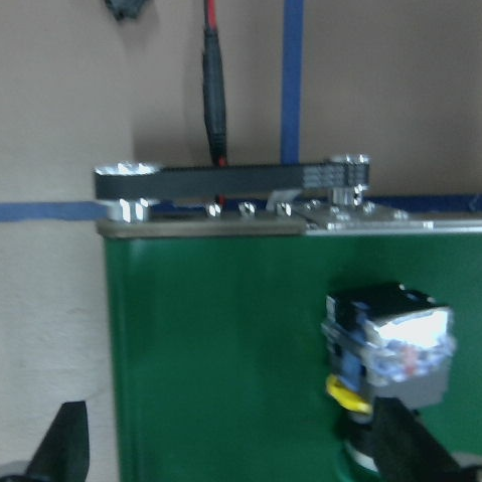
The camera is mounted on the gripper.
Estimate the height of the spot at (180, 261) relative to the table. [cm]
7.2
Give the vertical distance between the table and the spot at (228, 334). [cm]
7.0
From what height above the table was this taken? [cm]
24.6
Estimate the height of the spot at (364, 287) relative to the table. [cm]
7.0
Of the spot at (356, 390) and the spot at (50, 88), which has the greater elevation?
spot at (356, 390)
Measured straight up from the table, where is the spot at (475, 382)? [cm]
6.9
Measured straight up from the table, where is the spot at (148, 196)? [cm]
7.2
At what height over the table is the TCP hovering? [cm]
10.5
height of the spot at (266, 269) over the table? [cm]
7.1
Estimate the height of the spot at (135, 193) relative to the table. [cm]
7.3
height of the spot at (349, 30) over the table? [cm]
0.0
